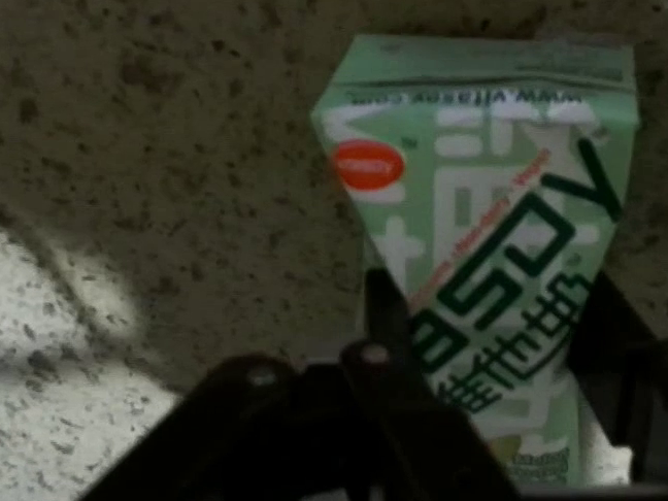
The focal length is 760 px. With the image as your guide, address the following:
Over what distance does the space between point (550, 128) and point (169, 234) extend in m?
0.128

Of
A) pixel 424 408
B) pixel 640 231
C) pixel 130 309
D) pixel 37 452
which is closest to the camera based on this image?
pixel 424 408

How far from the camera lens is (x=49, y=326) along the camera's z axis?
253 millimetres

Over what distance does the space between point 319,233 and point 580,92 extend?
96 millimetres

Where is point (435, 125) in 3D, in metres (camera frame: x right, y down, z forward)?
(0.018, -0.023, 0.135)

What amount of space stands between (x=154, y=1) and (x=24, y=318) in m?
0.122

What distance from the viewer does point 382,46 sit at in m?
0.167

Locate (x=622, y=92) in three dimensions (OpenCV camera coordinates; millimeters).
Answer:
(53, -29, 137)

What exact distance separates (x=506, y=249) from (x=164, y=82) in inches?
4.09

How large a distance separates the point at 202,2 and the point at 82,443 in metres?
0.175

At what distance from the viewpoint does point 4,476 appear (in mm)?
302

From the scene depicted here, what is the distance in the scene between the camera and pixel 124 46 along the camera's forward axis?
195mm

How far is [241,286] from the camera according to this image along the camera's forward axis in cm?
23.0

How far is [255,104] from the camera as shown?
19.8 cm

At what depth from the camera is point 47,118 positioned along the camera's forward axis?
0.210 m

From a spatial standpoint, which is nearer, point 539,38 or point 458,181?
point 458,181

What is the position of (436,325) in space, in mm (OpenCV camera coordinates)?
(21, 15, 157)

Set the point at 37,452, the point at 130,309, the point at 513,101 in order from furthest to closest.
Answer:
the point at 37,452, the point at 130,309, the point at 513,101

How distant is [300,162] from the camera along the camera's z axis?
0.204 meters

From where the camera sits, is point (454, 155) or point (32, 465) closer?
point (454, 155)

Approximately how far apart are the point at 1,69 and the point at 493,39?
130 millimetres

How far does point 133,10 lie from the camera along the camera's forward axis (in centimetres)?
19.0

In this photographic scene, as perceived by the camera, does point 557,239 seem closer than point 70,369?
Yes
